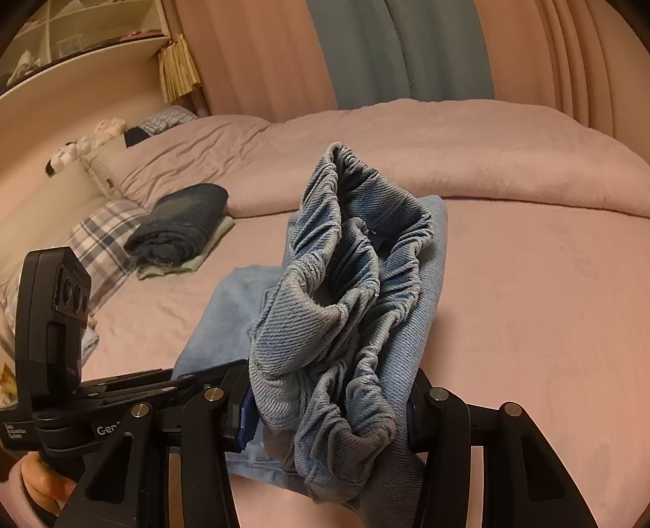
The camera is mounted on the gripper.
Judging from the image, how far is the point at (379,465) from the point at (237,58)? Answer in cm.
146.9 centimeters.
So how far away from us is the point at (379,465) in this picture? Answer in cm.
7.1 centimeters.
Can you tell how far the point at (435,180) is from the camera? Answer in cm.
37.0 centimeters.
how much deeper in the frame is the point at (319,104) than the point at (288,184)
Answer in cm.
53.0 centimeters.
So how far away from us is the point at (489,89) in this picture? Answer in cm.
71.9 centimeters.
